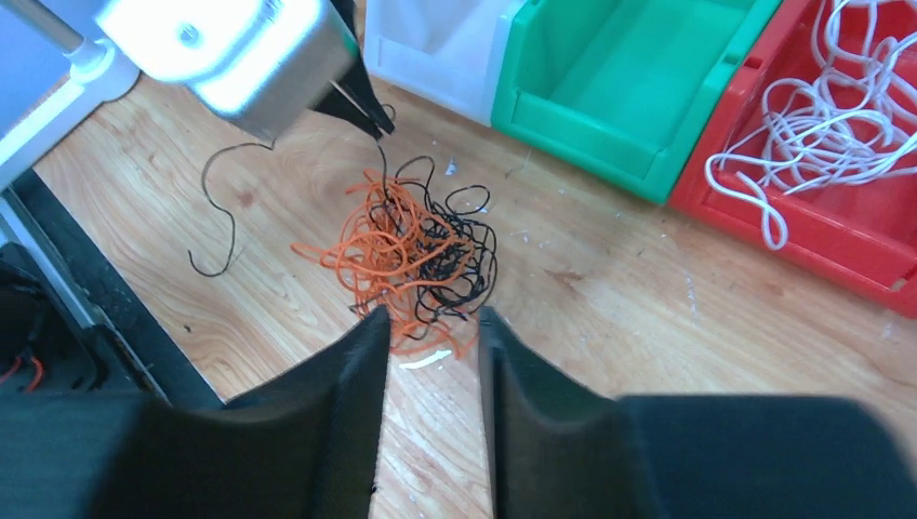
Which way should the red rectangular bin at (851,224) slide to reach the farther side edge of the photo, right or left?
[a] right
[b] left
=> b
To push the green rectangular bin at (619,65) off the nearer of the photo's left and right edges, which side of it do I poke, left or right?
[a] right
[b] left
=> b
